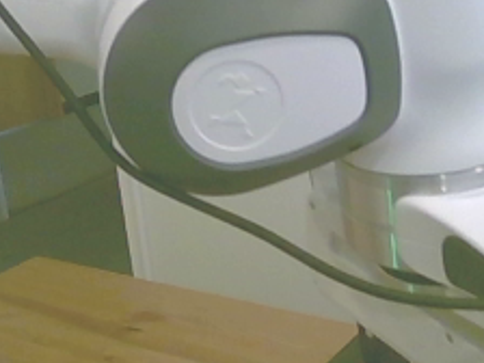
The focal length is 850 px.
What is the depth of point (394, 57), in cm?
30.3
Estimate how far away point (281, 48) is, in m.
0.288
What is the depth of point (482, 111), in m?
0.322
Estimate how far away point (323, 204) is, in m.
0.440
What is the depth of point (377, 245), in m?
0.358
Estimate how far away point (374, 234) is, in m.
0.356
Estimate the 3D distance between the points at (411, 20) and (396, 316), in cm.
16.7
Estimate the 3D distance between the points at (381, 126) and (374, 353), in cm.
18.9
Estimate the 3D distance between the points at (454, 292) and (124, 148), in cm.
14.6
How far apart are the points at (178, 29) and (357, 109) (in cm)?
7.0
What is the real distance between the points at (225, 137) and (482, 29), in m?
0.101
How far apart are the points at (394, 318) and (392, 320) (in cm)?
0.3
